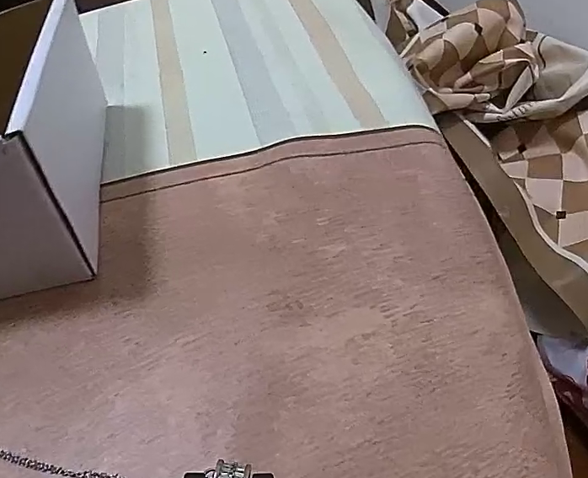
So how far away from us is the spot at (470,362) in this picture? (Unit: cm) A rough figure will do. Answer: 16 cm
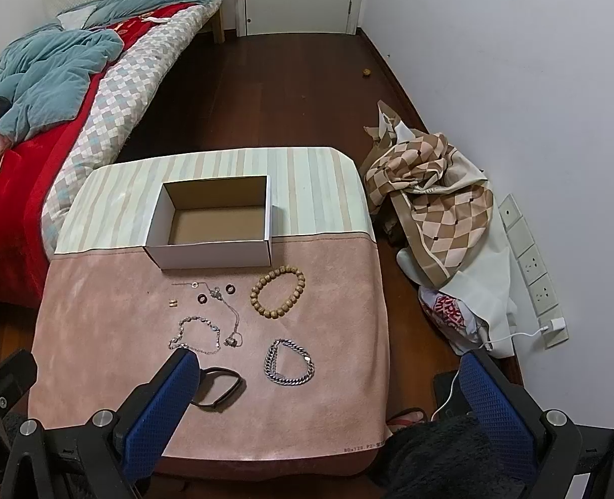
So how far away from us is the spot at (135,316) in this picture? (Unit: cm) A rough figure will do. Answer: 41 cm
